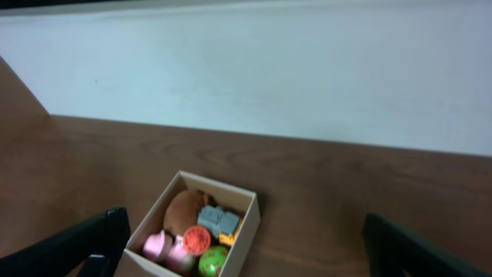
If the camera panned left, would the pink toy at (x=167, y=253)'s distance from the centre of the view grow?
No
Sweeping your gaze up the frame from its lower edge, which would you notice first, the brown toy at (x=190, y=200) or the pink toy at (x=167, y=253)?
The pink toy
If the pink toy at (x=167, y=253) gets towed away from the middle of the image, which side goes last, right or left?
Right
